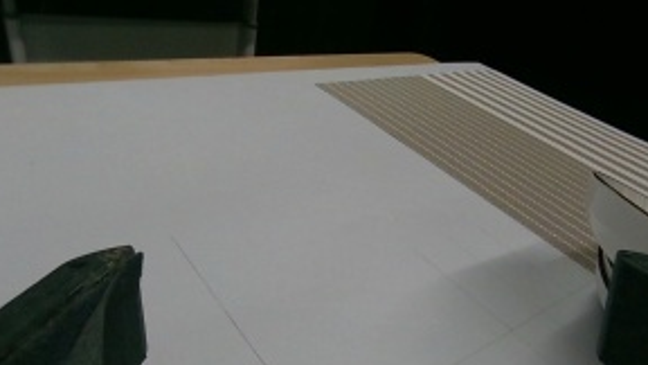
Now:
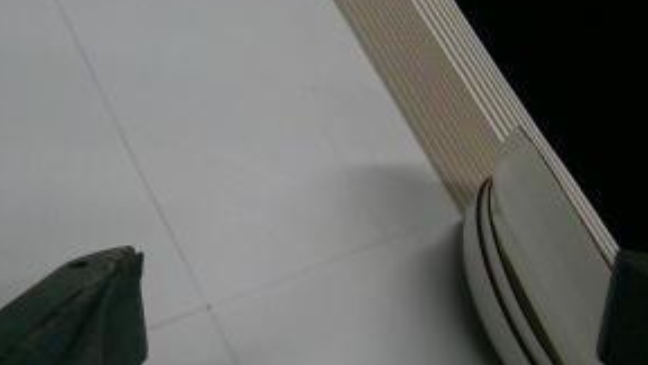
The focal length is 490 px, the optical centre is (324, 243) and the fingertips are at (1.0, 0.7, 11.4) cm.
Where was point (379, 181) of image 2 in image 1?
[487, 277]
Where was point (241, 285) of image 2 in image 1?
out of view
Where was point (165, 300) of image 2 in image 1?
out of view
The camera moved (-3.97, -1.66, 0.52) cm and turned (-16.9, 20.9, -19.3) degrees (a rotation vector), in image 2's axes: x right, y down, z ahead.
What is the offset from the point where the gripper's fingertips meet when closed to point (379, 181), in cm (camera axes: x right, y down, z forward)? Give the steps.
Match in image 1: (487, 277)
Lens distortion: small
With the camera's turn undone = (487, 277) rotated by (16.9, -20.9, 19.3) degrees = (310, 155)
Disparity in x = 310 - 379 = -69 px
Pixels from centre = 310 - 324 = -14 px
Depth = (focal length * move right - pixels from centre * move ahead) / disparity = (490 * (-3.97) - (-14) * 0.52) / (-69) = (-1945.3 - (-7.28)) / (-69) = -1938.02 / (-69) = 28.1 cm
Right of the camera = (x - centre x) * depth / focal length = (379 - 324) * 28.1 / 490 = 3.2 cm
Down from the camera = (y - centre y) * depth / focal length = (181 - 243) * 28.1 / 490 = -3.6 cm
From the fingertips = (right, down, depth) - fingertips = (3.2, -3.6, 28.1) - (1.0, 0.7, 11.4) = (2.2, -4.3, 16.7) cm
Is that point where the fingertips would close? no
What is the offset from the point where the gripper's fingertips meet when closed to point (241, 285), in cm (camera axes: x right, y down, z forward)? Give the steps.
Match in image 1: out of view, so can't triangulate
Depth by eye ≈ 18.5 cm
Right of the camera = (x - centre x) * depth / focal length = (241 - 324) * 18.5 / 490 = -3.1 cm
Down from the camera = (y - centre y) * depth / focal length = (285 - 243) * 18.5 / 490 = 1.6 cm
From the fingertips = (right, down, depth) - fingertips = (-3.1, 1.6, 18.5) - (1.0, 0.7, 11.4) = (-4.1, 0.9, 7.1) cm
Is that point where the fingertips would close? no
